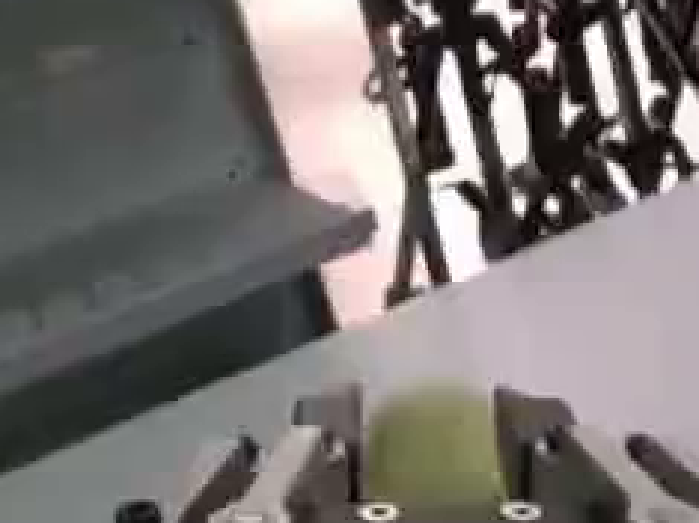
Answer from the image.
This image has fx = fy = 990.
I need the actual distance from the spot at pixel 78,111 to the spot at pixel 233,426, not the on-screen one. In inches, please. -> My estimate is 33.6in.
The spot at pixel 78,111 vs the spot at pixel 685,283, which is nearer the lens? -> The spot at pixel 685,283 is closer.
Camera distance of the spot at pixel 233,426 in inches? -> Depth: 20.4in.
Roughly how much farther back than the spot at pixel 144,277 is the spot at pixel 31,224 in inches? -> Looks like 8.2in.
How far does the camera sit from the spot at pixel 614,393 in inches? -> Roughly 17.5in from the viewpoint.
